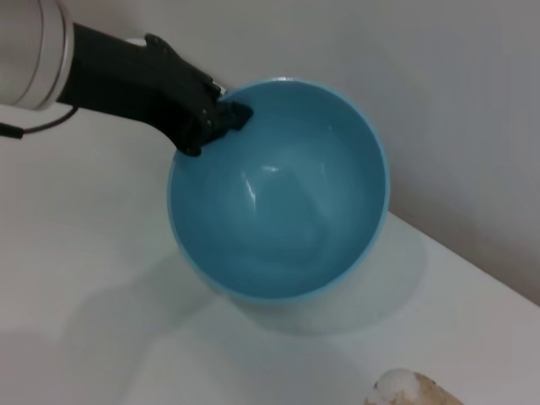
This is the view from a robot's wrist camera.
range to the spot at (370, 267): 400 millimetres
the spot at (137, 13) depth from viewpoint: 663 millimetres
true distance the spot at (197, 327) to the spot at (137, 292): 59 millimetres
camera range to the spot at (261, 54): 524 millimetres
